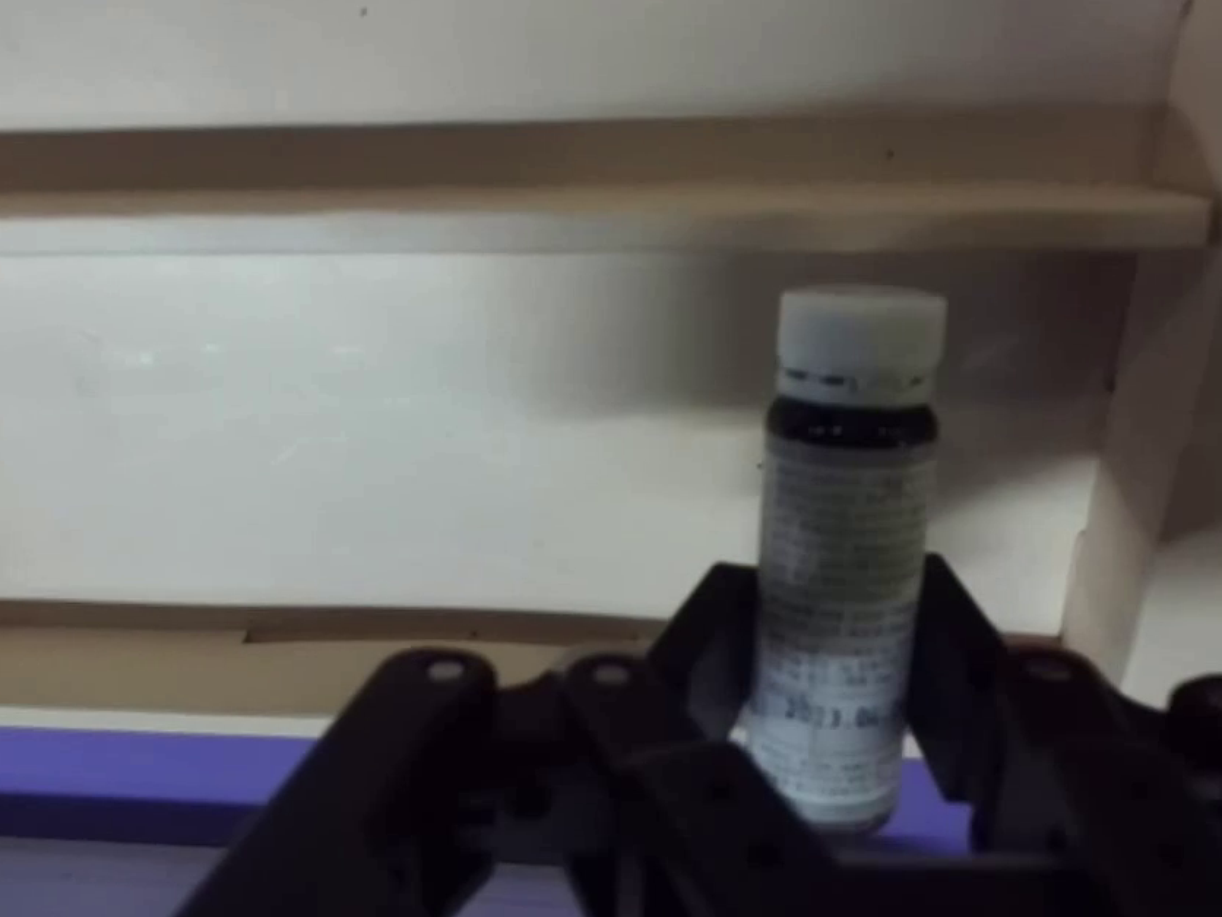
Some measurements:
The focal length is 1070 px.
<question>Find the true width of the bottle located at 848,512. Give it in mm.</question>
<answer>In reality, the bottle located at 848,512 is 23 millimetres wide.</answer>
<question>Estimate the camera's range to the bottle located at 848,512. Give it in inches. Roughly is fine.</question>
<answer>In camera coordinates, the bottle located at 848,512 has a depth of 6 inches.</answer>
